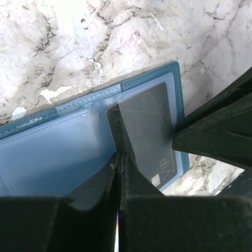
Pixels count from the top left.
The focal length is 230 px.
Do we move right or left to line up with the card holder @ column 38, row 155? left
